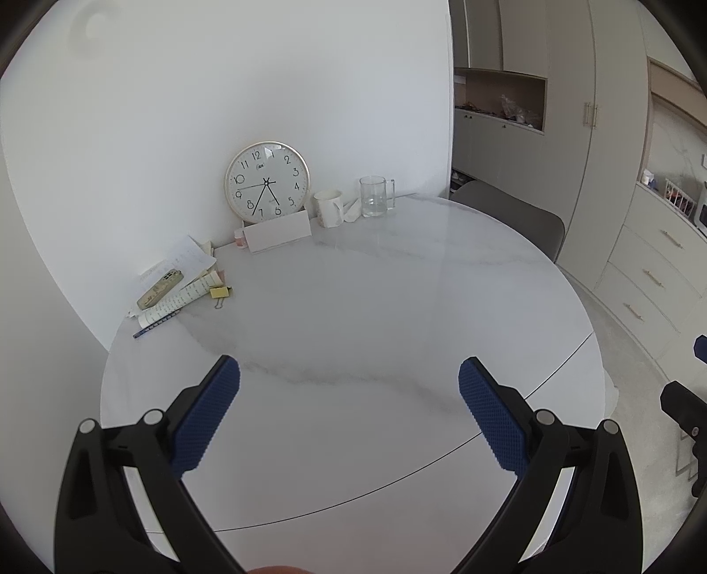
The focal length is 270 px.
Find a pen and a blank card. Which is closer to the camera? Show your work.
Pen: pixel (155, 324), depth ≈ 57.2 cm
Blank card: pixel (278, 230), depth ≈ 75.6 cm
Compare the depths: 57.2 < 75.6
Closer to the camera: pen
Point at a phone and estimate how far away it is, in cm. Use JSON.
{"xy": [159, 287], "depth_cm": 64.7}
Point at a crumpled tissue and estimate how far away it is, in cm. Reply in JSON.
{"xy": [352, 211], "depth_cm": 84.9}
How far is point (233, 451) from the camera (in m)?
0.35
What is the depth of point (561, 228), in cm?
63.0
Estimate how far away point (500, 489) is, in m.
0.27
